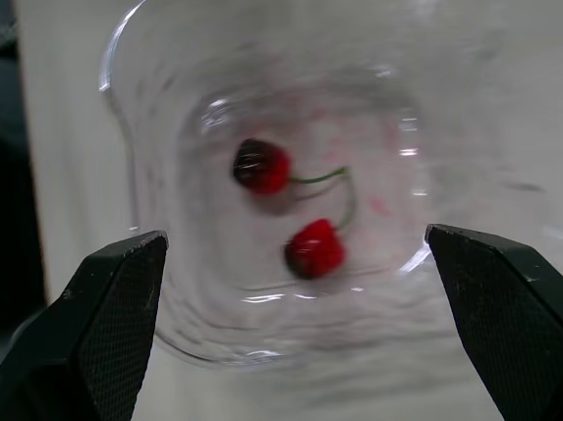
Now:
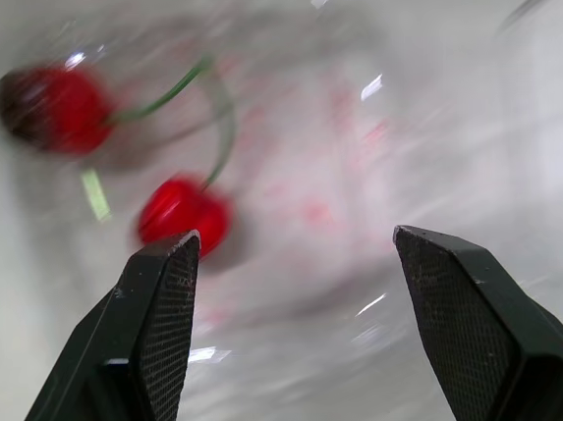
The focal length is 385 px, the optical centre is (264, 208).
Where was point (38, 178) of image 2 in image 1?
[213, 159]
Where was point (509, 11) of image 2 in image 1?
[521, 107]
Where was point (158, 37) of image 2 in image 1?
[305, 92]
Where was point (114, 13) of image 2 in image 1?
[283, 75]
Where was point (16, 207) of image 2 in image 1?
[194, 175]
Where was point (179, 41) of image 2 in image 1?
[317, 96]
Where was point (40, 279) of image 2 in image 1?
[195, 224]
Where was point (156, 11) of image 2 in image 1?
[307, 78]
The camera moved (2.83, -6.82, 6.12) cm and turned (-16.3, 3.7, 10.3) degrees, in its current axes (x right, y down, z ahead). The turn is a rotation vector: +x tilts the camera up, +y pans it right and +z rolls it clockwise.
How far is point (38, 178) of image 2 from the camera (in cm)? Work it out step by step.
In image 1: (213, 159)
Lens distortion: small
Without the rotation = (213, 159) rotated by (16.3, -3.7, -10.3) degrees = (163, 53)
Shift in x = 163 − 38 = 125 px
Pixels from centre = 163 − 264 = -101 px
Depth = (focal length × move right − pixels from centre × move ahead) / shift = (385 × 2.83 − (-101) × 6.12) / 125 = (1089.55 − (-618.12)) / 125 = 1707.67 / 125 = 13.7 cm
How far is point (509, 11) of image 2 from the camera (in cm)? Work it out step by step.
In image 1: (521, 107)
Lens distortion: small
Without the rotation = (521, 107) rotated by (16.3, -3.7, -10.3) degrees = (486, -65)
Shift in y = -65 − 11 = -76 px
Pixels from centre = -65 − 208 = -273 px
Depth = (focal length × move down − pixels from centre × move ahead) / shift = (385 × (-6.82) − (-273) × 6.12) / (-76) = (-2625.7 − (-1670.76)) / (-76) = -954.94 / (-76) = 12.6 cm
